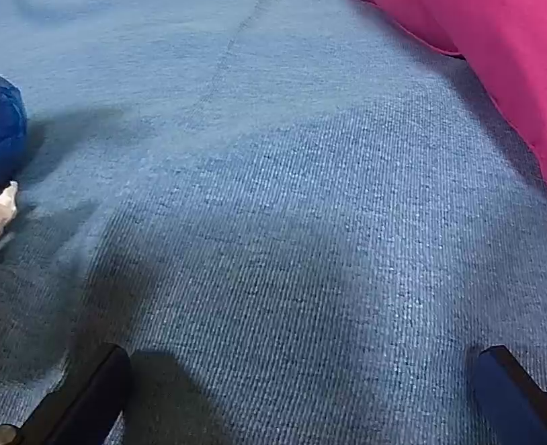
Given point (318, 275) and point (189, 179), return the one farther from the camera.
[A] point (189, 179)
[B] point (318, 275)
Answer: [A] point (189, 179)
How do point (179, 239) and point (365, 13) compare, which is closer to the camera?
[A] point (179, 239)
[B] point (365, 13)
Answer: [A] point (179, 239)
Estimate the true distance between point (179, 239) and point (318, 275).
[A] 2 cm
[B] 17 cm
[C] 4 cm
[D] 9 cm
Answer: [C] 4 cm
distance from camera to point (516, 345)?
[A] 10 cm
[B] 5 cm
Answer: [A] 10 cm
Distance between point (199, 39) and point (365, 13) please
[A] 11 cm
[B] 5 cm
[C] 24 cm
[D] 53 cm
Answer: [A] 11 cm
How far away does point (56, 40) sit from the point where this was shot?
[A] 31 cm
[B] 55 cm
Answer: [A] 31 cm
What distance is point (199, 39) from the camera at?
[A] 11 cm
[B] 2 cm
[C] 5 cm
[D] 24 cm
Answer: [D] 24 cm
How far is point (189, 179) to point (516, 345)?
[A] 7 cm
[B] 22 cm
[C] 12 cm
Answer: [C] 12 cm
